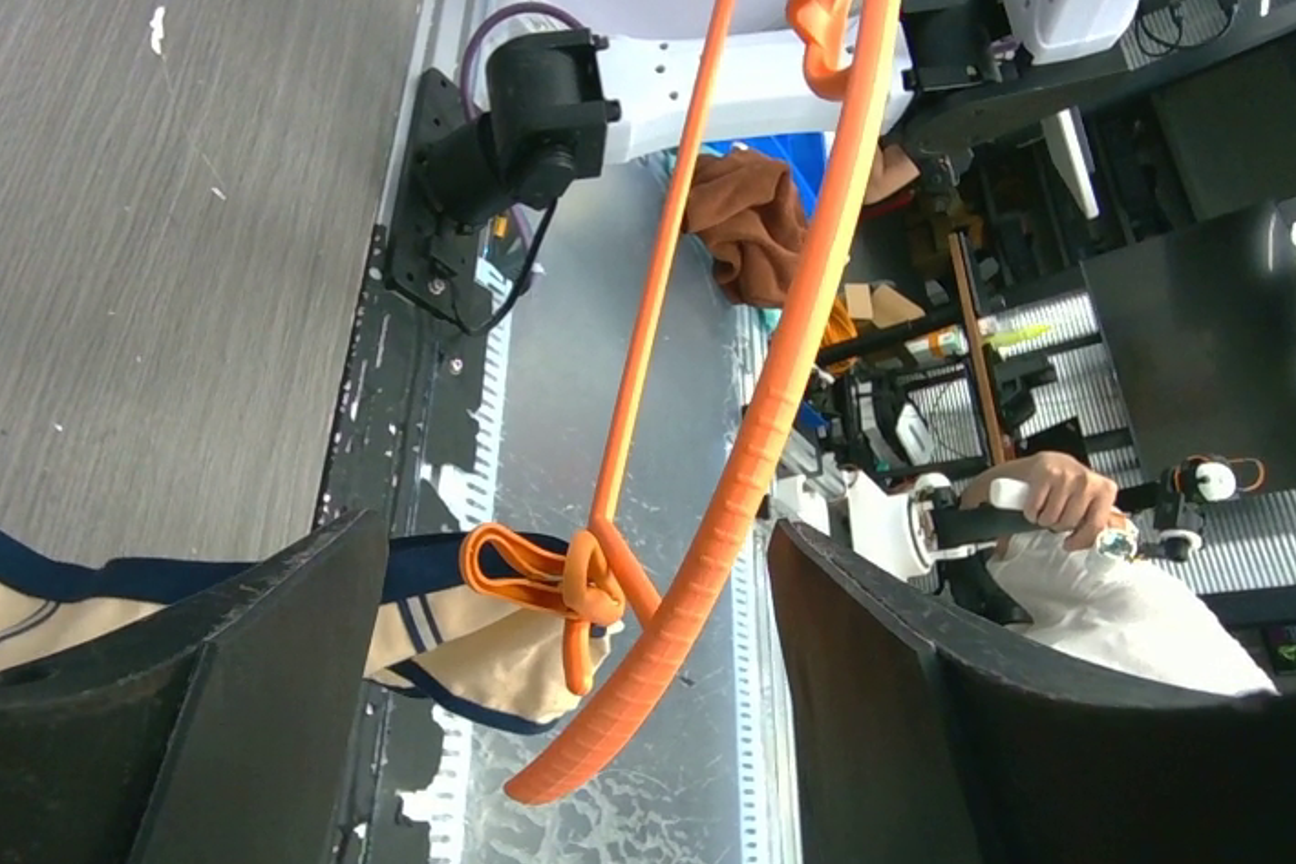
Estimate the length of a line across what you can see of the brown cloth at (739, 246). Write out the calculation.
True span ≈ 16.3 cm
Edge pixels: (728, 297), (760, 154)
Apparent span = sqrt((760 - 728)^2 + (297 - 154)^2) = 147 px
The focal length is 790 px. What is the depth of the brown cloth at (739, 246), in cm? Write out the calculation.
Depth = focal length * true span / apparent span = 790 * 16.3 / 147 = 87.6 cm
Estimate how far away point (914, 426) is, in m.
3.890
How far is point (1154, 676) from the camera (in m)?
0.898
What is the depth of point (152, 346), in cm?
37.4
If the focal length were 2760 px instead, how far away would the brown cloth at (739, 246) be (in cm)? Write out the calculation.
Depth = focal length * true span / apparent span = 2760 * 16.3 / 147 = 306.0 cm
